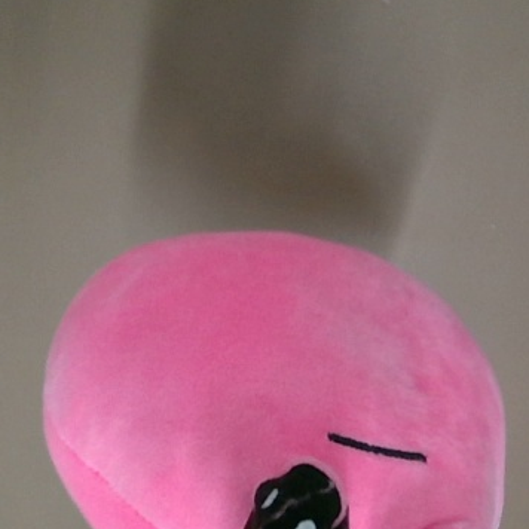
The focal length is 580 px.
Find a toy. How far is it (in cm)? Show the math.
Pixel: (225, 366)
Edges: (74, 498), (498, 392)
Span in the image = √((498 - 74)² + (498 - 392)²) = 437 px
Actual span ≈ 15.8 cm
Depth = focal length × actual span / span in the image = 580 × 15.8 / 437 = 21.0 cm
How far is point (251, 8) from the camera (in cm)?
39.0
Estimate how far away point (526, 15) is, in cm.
40.3
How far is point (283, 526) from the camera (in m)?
0.126
